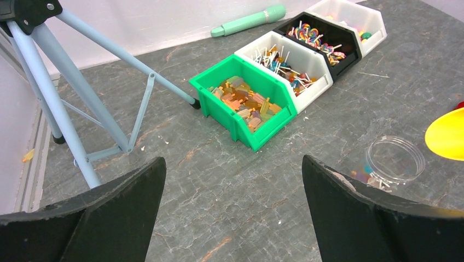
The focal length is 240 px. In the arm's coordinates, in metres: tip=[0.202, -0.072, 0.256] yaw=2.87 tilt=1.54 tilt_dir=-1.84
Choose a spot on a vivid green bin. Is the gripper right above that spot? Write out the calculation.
Vivid green bin: at (232, 66)
Where the gripper would land: (244, 248)
Gap right in the image ≈ -0.015 m
Gap up in the image ≈ 0.340 m
Image right, in the arm's axes = (cos(yaw), sin(yaw)) = (cos(2.87), sin(2.87)) = (-0.963, 0.268)
Image up, in the arm's axes = (-sin(yaw), cos(yaw)) = (-0.268, -0.963)
Move = gap right · image right + gap up · image up = -0.015 · (-0.963, 0.268) + 0.340 · (-0.268, -0.963) = (-0.077, -0.331) m
Target = tip + move = (0.202, -0.072) + (-0.077, -0.331) = (0.125, -0.403) m
Length of the move = √((-0.077)² + (-0.331)²) = 0.340 m
Lined up (within 0.02 m)? 0.340 ≥ 0.02, so no
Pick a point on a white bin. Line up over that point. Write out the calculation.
White bin: at (306, 62)
Where the gripper would land: (244, 248)
Gap right in the image ≈ 0.145 m
Gap up in the image ≈ 0.355 m
Image right, in the arm's axes = (cos(yaw), sin(yaw)) = (cos(2.87), sin(2.87)) = (-0.963, 0.268)
Image up, in the arm's axes = (-sin(yaw), cos(yaw)) = (-0.268, -0.963)
Move = gap right · image right + gap up · image up = 0.145 · (-0.963, 0.268) + 0.355 · (-0.268, -0.963) = (-0.235, -0.303) m
Target = tip + move = (0.202, -0.072) + (-0.235, -0.303) = (-0.033, -0.375) m
Length of the move = √((-0.235)² + (-0.303)²) = 0.383 m
Lined up to begin with (within 0.02 m)? 0.383 ≥ 0.02, so no
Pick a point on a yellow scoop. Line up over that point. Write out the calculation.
Yellow scoop: at (445, 130)
Where the gripper would land: (244, 248)
Gap right in the image ≈ 0.223 m
Gap up in the image ≈ 0.078 m
Image right, in the arm's axes = (cos(yaw), sin(yaw)) = (cos(2.87), sin(2.87)) = (-0.963, 0.268)
Image up, in the arm's axes = (-sin(yaw), cos(yaw)) = (-0.268, -0.963)
Move = gap right · image right + gap up · image up = 0.223 · (-0.963, 0.268) + 0.078 · (-0.268, -0.963) = (-0.236, -0.015) m
Target = tip + move = (0.202, -0.072) + (-0.236, -0.015) = (-0.034, -0.087) m
Length of the move = √((-0.236)² + (-0.015)²) = 0.236 m
Lined up to begin with (within 0.02 m)? 0.236 ≥ 0.02, so no
